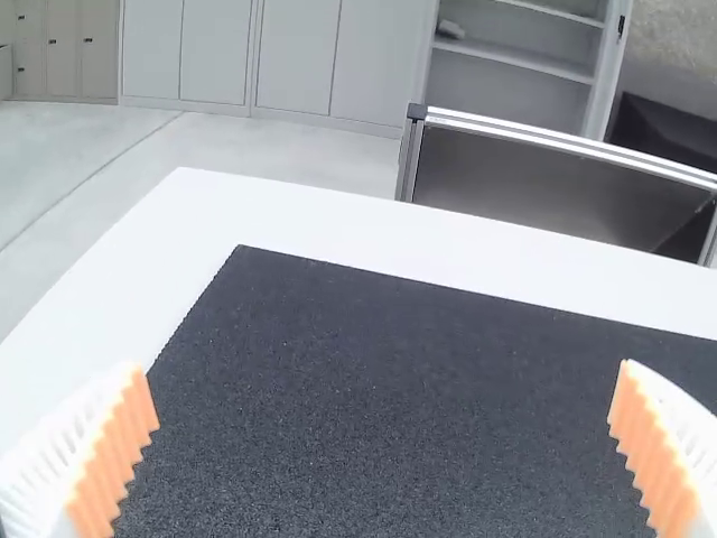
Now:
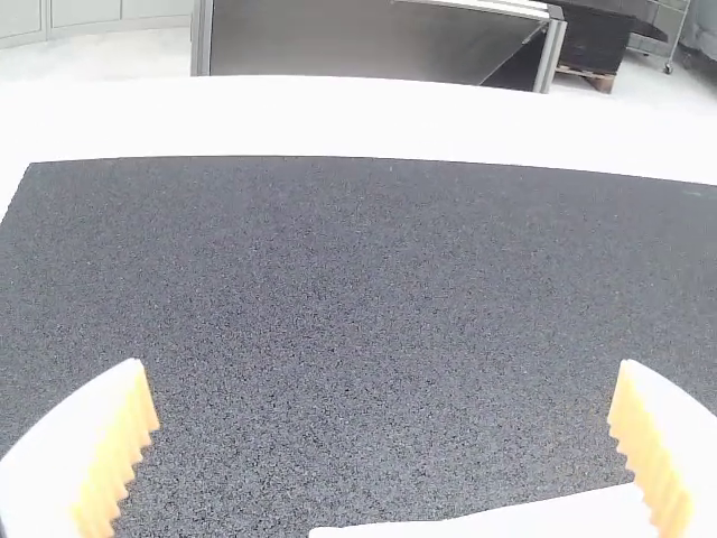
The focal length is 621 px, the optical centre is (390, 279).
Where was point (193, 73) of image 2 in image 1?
[396, 197]
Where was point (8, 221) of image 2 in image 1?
[213, 289]
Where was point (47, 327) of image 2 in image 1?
[238, 385]
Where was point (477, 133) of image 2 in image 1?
[634, 297]
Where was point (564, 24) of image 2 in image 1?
out of view
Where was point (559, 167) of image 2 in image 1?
[695, 336]
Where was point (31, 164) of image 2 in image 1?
[240, 245]
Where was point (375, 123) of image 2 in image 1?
[550, 276]
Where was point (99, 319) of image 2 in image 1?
[285, 390]
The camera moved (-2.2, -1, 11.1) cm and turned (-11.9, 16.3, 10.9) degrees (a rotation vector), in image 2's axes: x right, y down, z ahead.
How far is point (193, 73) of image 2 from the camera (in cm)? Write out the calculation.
Match in image 1: (396, 197)
Lens distortion: too large to triangulate
Depth ≈ 112.9 cm
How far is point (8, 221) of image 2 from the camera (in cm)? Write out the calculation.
Match in image 1: (213, 289)
Lens distortion: too large to triangulate
Depth ≈ 50.9 cm
